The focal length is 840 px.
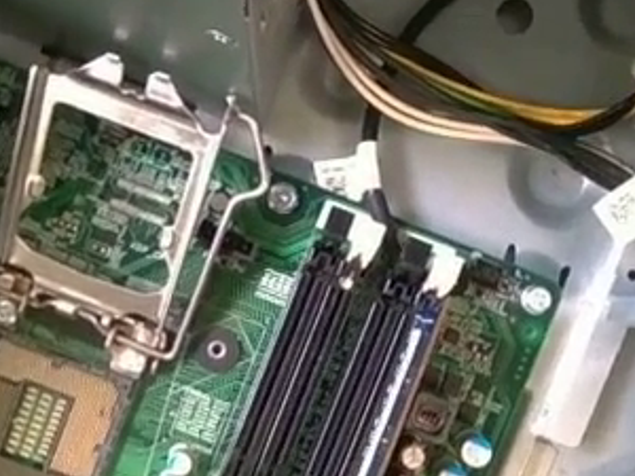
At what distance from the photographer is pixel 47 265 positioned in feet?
0.70

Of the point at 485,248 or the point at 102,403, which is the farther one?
the point at 485,248

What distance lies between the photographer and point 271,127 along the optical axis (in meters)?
0.23

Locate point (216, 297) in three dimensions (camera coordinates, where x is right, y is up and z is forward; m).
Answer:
(-0.027, -0.016, 0.221)

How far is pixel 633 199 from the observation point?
20.4cm

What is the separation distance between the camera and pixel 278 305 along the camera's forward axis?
0.22 meters

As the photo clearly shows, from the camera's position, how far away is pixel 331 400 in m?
0.22

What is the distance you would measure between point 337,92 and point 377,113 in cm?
1.4

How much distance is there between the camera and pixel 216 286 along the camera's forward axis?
0.724 ft

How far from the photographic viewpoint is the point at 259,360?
220 millimetres

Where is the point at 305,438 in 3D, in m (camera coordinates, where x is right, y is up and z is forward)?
(-0.003, -0.053, 0.215)

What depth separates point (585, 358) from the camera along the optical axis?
0.755 feet

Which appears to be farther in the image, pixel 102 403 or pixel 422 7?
pixel 422 7

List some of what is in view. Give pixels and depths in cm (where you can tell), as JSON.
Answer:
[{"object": "ram", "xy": [384, 396]}, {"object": "socket", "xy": [58, 411], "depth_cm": 21.5}]

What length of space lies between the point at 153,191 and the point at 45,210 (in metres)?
0.03

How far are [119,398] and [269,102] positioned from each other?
0.287 feet

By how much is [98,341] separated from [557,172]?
0.13 metres
